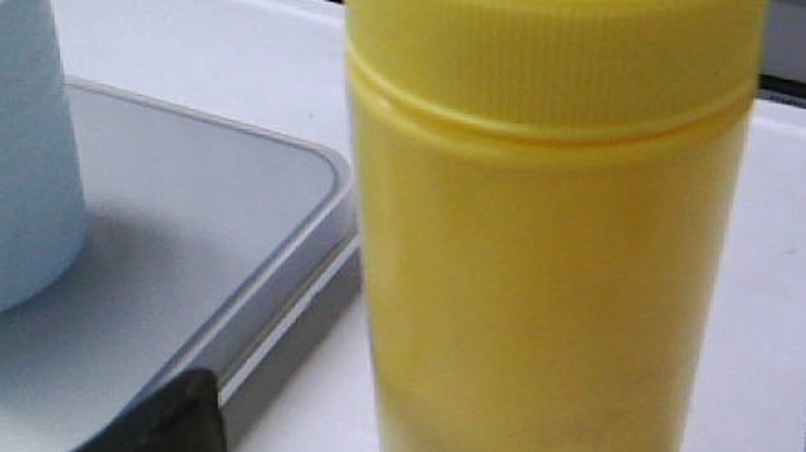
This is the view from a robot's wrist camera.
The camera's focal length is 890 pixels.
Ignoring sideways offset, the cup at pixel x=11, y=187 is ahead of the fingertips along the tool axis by 97 millimeters.
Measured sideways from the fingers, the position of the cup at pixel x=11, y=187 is 121 millimeters to the left.
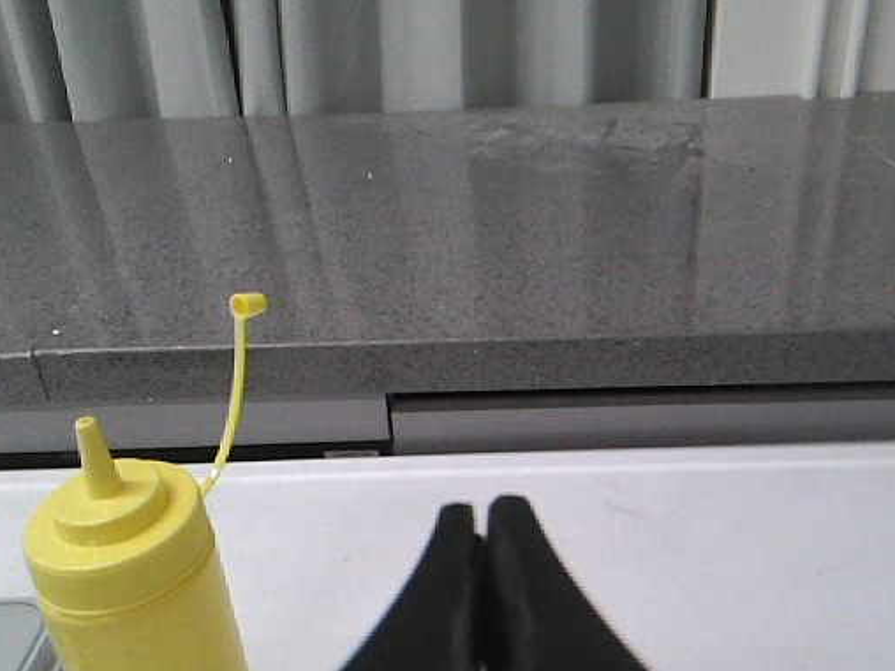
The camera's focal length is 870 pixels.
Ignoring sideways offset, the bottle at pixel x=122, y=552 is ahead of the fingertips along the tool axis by 151 millimeters.
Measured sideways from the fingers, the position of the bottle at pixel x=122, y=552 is 126 millimeters to the left.
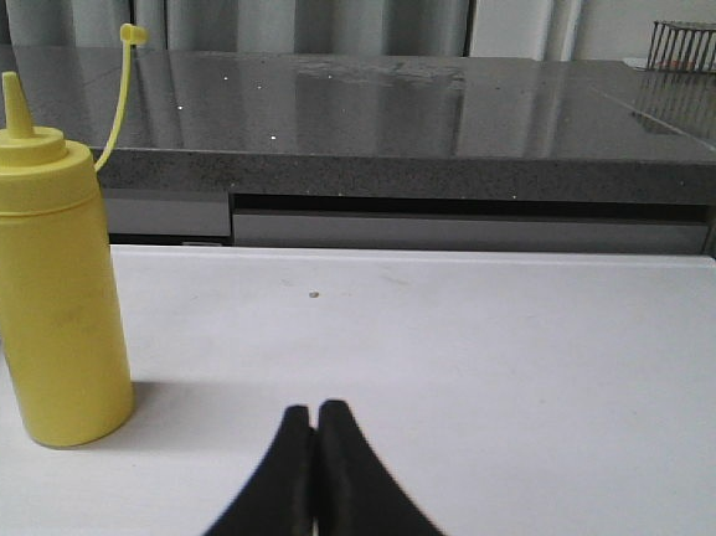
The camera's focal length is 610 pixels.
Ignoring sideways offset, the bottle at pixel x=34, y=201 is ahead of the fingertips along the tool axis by 180 millimeters.
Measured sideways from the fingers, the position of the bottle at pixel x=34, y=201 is 134 millimeters to the left.
